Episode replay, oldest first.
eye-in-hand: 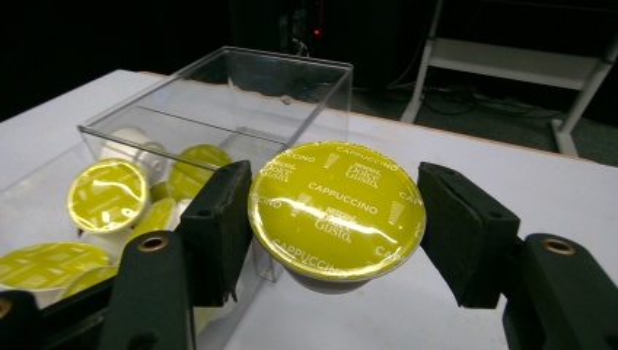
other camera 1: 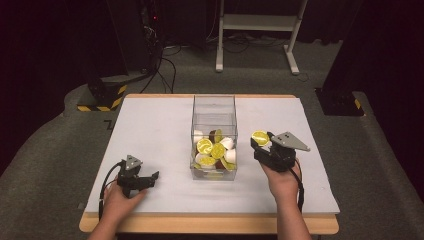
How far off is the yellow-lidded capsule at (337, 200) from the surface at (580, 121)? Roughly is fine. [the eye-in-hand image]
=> 2170 mm
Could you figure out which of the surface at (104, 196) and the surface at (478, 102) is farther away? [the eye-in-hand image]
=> The surface at (478, 102)
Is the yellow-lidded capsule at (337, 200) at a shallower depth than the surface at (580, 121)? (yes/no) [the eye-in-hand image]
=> Yes
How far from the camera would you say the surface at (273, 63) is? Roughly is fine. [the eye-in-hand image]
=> 340 mm
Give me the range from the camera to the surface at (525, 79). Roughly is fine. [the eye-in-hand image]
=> 1414 mm
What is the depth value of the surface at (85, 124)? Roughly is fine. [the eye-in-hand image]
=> 232 mm
